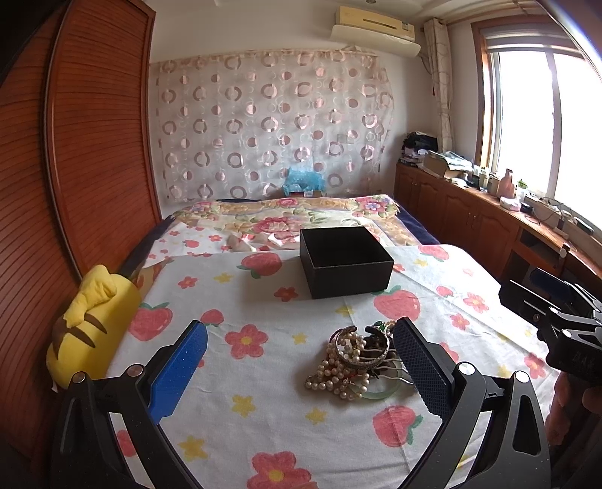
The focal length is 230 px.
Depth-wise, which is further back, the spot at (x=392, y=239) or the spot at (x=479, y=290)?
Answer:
The spot at (x=392, y=239)
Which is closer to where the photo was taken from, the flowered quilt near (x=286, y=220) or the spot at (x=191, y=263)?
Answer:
The spot at (x=191, y=263)
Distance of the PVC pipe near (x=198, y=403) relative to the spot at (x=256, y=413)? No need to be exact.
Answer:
PVC pipe not visible
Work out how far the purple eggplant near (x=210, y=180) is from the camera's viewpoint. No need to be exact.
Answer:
Not in view
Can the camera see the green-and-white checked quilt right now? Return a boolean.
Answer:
False
